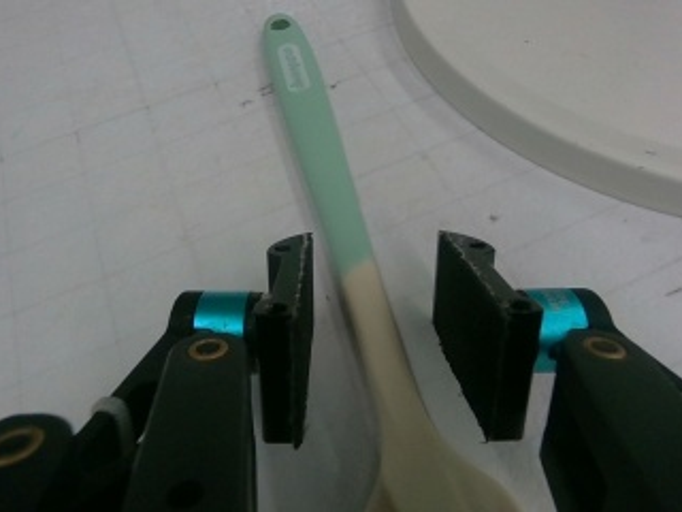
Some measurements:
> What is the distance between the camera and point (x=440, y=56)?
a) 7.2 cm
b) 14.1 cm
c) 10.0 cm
b) 14.1 cm
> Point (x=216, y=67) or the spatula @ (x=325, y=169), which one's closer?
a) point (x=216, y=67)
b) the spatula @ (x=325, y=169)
b) the spatula @ (x=325, y=169)
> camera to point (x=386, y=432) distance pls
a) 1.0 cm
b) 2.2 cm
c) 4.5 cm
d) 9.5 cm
d) 9.5 cm
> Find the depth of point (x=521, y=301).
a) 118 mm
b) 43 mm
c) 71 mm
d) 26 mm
c) 71 mm
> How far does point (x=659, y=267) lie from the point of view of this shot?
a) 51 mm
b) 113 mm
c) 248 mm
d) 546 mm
b) 113 mm
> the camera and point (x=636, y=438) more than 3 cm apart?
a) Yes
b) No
a) Yes
